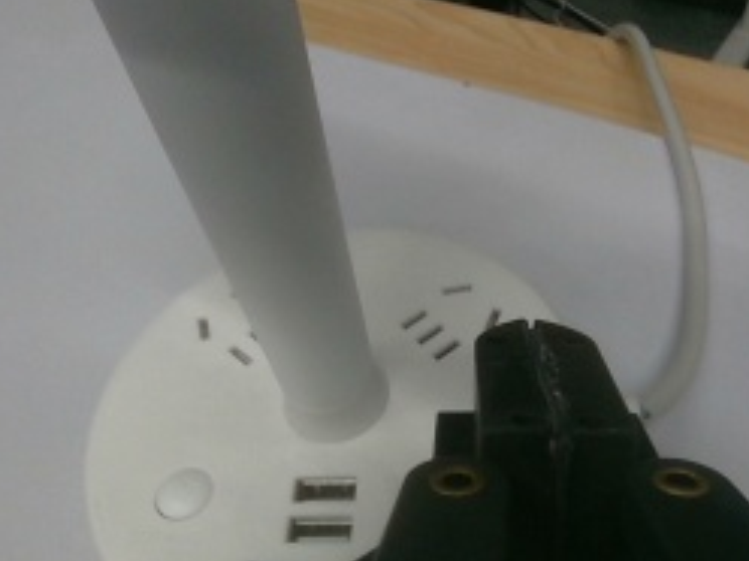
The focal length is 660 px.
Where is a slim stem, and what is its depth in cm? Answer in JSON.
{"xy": [264, 209], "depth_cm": 9.7}
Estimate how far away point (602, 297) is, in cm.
20.8
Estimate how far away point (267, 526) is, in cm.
13.4
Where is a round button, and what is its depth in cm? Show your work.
Position in the image: (185, 493)
Edge pixels: (163, 515), (203, 475)
Size in the image = √((203 - 163)² + (515 - 475)²) = 57 px
True size ≈ 1.1 cm
Depth = focal length · true size / size in the image = 660 · 1.1 / 57 = 12.7 cm
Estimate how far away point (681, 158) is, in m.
0.242
